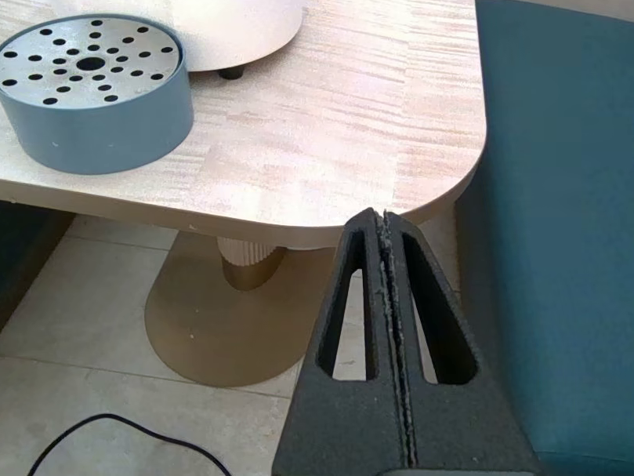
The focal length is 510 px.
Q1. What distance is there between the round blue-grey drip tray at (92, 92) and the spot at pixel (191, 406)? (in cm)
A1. around 80.4 centimetres

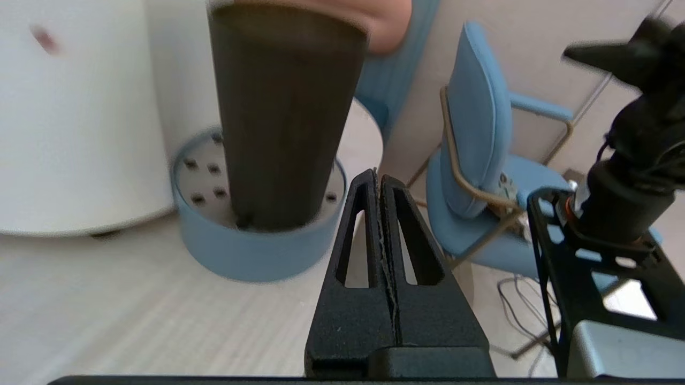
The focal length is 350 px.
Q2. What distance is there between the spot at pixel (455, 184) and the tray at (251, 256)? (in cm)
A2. around 63.4 centimetres

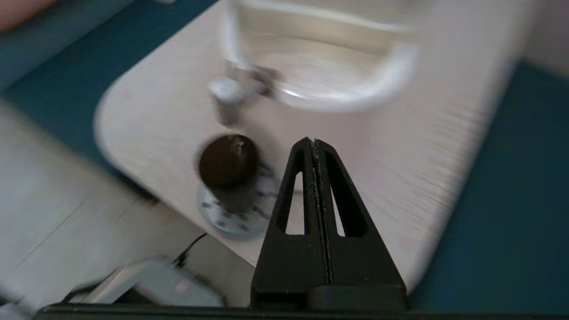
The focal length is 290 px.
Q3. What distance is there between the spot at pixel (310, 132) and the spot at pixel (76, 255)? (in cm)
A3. around 118.4 centimetres

